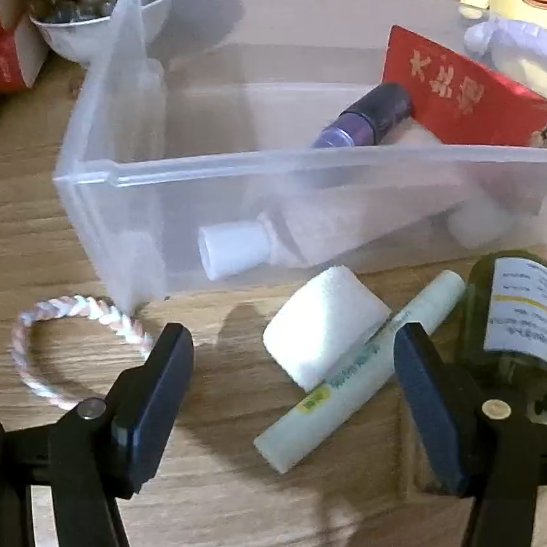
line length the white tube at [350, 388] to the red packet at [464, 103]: 16.0 centimeters
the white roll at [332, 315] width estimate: 2.5 centimeters
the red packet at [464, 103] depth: 19.6 centimeters
